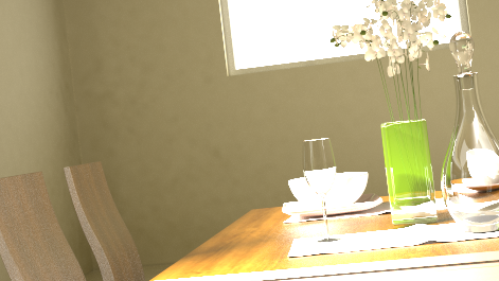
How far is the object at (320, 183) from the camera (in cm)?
214.5
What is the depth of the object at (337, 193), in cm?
274.1
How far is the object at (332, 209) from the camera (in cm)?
274.1
